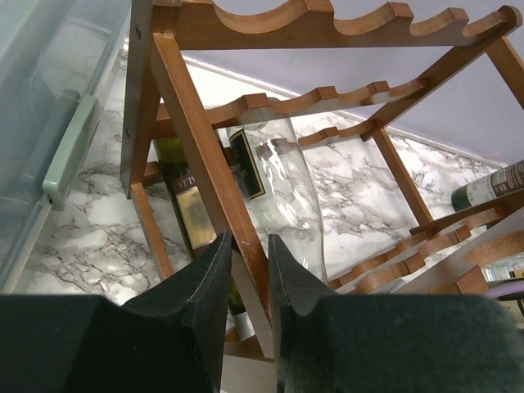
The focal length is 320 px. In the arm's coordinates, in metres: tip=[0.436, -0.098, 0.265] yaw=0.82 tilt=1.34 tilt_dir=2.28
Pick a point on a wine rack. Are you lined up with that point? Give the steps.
Wine rack: pixel (166, 28)
Going straight down, the gripper lands at: (250, 241)
Error right in the image: about -0.053 m
Error up in the image: about 0.108 m
Image right, in the arm's axes = (cos(yaw), sin(yaw)) = (cos(0.82), sin(0.82)) = (0.682, 0.731)
Image up, in the arm's axes = (-sin(yaw), cos(yaw)) = (-0.731, 0.682)
Move = error right * image right + error up * image up = -0.053 * (0.682, 0.731) + 0.108 * (-0.731, 0.682) = (-0.115, 0.035) m
Goal = tip + move = (0.436, -0.098) + (-0.115, 0.035) = (0.321, -0.063) m
Length of the move = sqrt((-0.115)^2 + 0.035^2) = 0.120 m
Lined up (within 0.02 m)? 0.120 >= 0.02, so no
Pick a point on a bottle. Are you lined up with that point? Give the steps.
Bottle: pixel (199, 235)
Going straight down, the gripper lands at: (250, 241)
Error right in the image: about 0.018 m (measured parallel to the ground, though from here the point appears left of the landing spot)
Error up in the image: about 0.063 m
Image right, in the arm's axes = (cos(yaw), sin(yaw)) = (cos(0.82), sin(0.82)) = (0.682, 0.731)
Image up, in the arm's axes = (-sin(yaw), cos(yaw)) = (-0.731, 0.682)
Move = error right * image right + error up * image up = 0.018 * (0.682, 0.731) + 0.063 * (-0.731, 0.682) = (-0.034, 0.056) m
Goal = tip + move = (0.436, -0.098) + (-0.034, 0.056) = (0.402, -0.042) m
Length of the move = sqrt((-0.034)^2 + 0.056^2) = 0.066 m
Lined up (within 0.02 m)? 0.066 >= 0.02, so no
